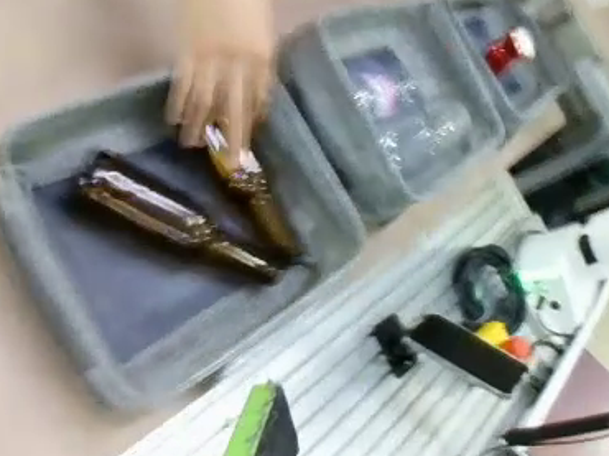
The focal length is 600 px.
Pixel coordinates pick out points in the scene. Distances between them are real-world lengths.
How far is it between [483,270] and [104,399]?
0.729 metres

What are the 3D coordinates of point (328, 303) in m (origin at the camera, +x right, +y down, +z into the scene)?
(0.031, 0.101, 0.791)

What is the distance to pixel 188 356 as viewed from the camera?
492 millimetres

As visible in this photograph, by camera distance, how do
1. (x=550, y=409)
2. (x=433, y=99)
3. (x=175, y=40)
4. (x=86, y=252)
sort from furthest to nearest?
(x=550, y=409) → (x=433, y=99) → (x=175, y=40) → (x=86, y=252)

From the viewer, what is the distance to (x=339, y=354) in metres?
0.772

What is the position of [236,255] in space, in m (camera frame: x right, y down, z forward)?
(-0.060, 0.025, 0.523)

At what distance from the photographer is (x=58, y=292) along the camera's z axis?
1.235ft

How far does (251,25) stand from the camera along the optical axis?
0.492m

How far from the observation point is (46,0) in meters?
0.516

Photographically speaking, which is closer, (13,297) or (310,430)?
(13,297)

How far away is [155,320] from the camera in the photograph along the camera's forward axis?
1.611 feet

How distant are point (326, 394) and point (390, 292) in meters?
0.200

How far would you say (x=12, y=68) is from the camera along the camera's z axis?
0.478 meters

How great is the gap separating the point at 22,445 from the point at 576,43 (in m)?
2.033

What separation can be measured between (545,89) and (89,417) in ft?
3.108

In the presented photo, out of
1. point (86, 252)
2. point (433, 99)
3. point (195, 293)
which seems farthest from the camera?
point (433, 99)

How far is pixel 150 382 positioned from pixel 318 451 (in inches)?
12.35

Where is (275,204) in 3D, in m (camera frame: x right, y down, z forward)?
(-0.029, -0.023, 0.590)

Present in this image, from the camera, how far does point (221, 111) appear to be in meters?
0.512

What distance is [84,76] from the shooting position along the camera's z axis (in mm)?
523

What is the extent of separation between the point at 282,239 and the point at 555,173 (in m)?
1.758

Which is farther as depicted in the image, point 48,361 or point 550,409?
point 550,409

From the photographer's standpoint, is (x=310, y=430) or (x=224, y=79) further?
(x=310, y=430)
